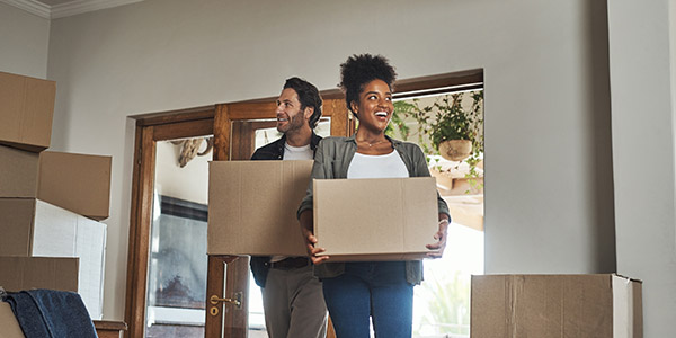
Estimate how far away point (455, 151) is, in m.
4.707
